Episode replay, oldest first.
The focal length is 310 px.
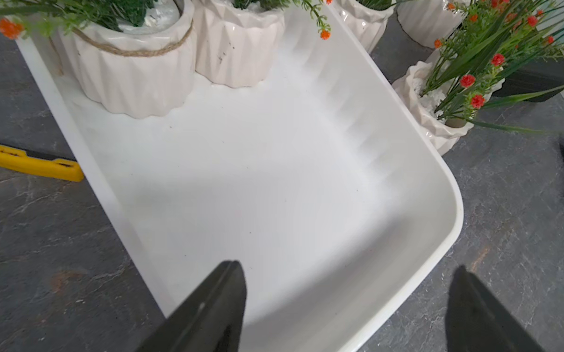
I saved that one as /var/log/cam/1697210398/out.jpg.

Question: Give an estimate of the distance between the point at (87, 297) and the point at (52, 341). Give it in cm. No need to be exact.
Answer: It comes to 3 cm.

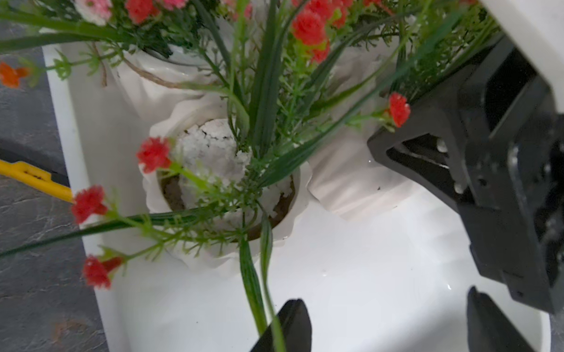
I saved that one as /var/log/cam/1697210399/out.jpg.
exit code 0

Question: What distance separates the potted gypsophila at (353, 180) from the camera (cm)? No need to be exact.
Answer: Approximately 18 cm.

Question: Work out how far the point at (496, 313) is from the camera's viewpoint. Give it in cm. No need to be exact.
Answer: Estimated at 7 cm.

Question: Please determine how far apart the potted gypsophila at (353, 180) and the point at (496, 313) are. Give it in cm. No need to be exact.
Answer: I get 11 cm.

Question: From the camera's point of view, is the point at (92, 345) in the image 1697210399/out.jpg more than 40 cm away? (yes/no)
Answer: No

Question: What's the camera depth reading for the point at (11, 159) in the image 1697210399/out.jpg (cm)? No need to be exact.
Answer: I'd estimate 20 cm.

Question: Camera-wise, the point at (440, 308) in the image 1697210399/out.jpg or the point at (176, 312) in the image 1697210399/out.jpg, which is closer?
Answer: The point at (176, 312) in the image 1697210399/out.jpg sits closer.

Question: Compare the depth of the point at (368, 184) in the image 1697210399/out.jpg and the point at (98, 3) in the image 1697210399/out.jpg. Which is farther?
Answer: It would be the point at (368, 184) in the image 1697210399/out.jpg.

